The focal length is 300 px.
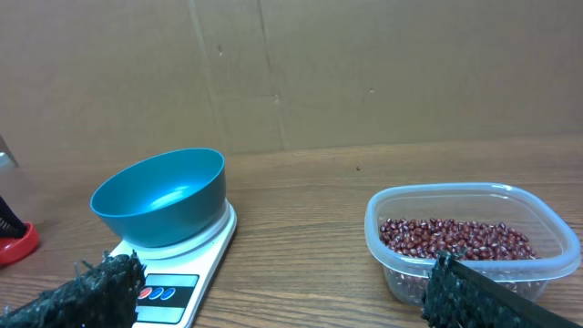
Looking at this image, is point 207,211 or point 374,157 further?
point 374,157

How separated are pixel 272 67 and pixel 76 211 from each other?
0.462 meters

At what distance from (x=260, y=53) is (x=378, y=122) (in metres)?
0.269

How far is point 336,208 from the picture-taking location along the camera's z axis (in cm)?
43.2

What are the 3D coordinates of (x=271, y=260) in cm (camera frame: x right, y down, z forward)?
(-2.1, 11.8, 35.9)

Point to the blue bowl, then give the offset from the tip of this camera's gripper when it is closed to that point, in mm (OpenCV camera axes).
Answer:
[160,197], offset (-193, 17, 348)

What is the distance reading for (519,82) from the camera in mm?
506

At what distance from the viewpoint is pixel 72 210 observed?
0.556 metres

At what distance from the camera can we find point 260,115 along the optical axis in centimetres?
63.2

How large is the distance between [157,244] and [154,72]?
44.1 centimetres

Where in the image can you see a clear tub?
(474, 193)

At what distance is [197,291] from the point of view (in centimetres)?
30.8

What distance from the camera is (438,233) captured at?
29.4 cm

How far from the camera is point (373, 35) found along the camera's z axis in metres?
0.524

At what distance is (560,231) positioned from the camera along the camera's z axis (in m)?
0.237

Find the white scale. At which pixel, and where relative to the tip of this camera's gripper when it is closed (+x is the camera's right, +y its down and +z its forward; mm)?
(168, 292), offset (-128, 103, 218)

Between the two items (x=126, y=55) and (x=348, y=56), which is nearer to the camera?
(x=348, y=56)

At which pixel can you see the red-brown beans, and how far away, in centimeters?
(456, 239), 28.3 centimeters

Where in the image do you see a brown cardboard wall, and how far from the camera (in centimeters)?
(365, 74), 55.4 centimeters

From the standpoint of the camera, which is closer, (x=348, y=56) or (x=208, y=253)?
(x=208, y=253)

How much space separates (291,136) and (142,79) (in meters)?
0.354

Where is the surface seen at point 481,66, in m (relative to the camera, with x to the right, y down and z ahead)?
(0.334, -0.166, 0.508)
